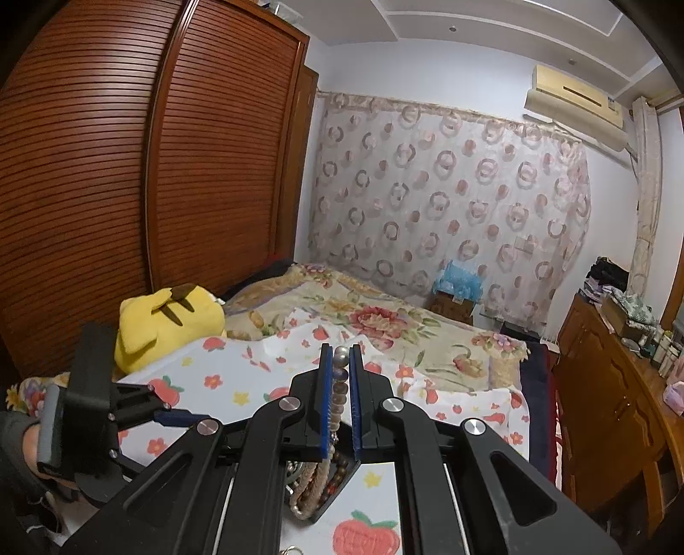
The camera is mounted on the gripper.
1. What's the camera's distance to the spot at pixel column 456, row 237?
184.1 centimetres
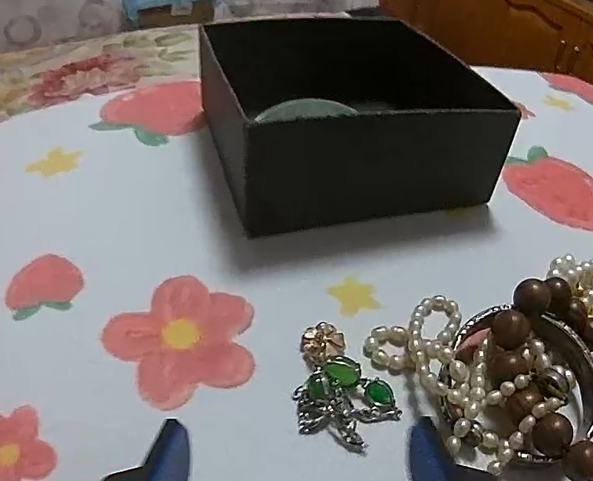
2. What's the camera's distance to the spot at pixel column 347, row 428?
14.3 centimetres
